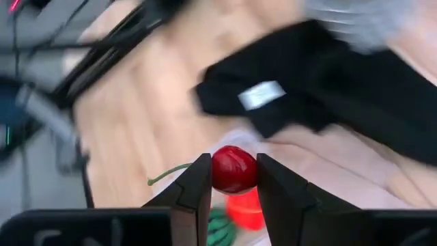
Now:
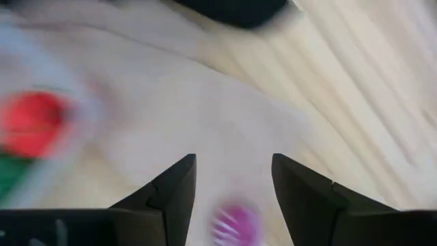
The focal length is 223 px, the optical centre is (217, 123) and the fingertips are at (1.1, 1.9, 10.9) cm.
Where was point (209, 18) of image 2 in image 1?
[397, 153]
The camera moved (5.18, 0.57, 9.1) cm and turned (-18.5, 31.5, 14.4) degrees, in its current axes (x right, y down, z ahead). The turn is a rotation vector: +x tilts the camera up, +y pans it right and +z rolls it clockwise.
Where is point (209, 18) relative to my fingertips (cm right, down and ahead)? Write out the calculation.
Match in image 1: (397, 153)
Lens distortion: too large to triangulate
Estimated depth ~ 23.2 cm
Right of the camera = (x - centre x) * depth / focal length = (209 - 217) * 23.2 / 223 = -0.8 cm
Down from the camera = (y - centre y) * depth / focal length = (18 - 123) * 23.2 / 223 = -10.9 cm
Offset = (right, down, depth) - fingertips = (-0.8, -10.9, 23.2) - (1.1, 1.9, 10.9) = (-1.9, -12.8, 12.3) cm
Is that point where the fingertips would close? no
